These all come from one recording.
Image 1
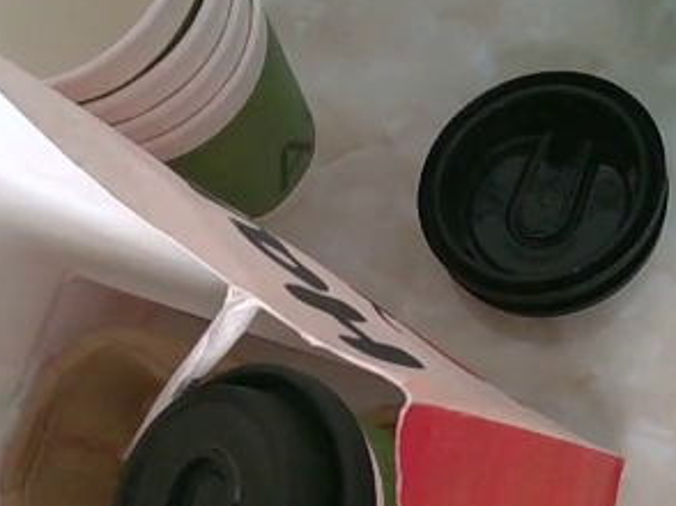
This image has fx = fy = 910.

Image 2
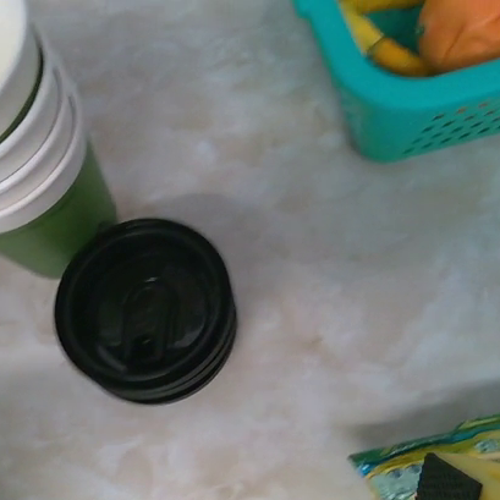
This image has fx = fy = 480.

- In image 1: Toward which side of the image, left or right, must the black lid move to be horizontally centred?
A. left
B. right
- A
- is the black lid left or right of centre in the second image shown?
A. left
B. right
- A
